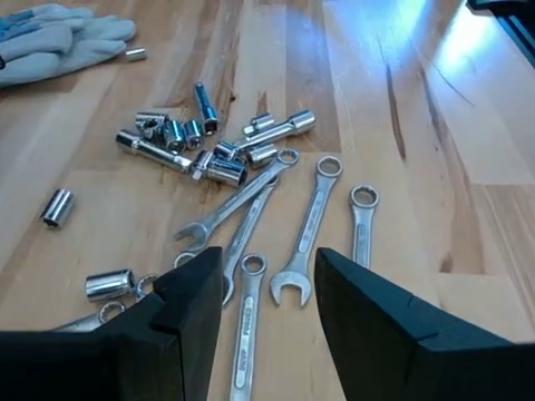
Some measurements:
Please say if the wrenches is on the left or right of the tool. right
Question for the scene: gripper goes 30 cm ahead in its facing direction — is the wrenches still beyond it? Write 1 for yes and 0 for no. 0
